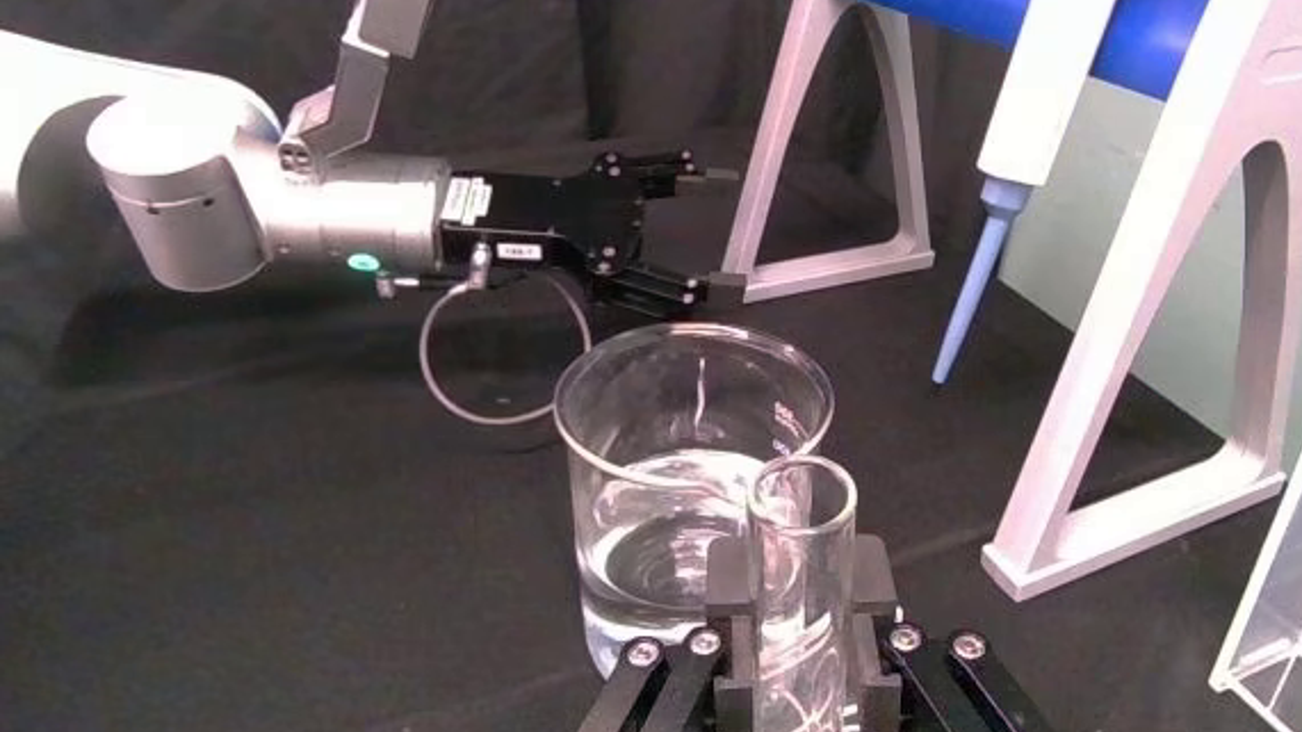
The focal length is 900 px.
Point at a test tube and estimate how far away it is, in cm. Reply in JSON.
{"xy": [803, 493], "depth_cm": 14.2}
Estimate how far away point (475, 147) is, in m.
0.87
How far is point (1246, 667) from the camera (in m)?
0.34
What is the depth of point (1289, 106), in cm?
31.7
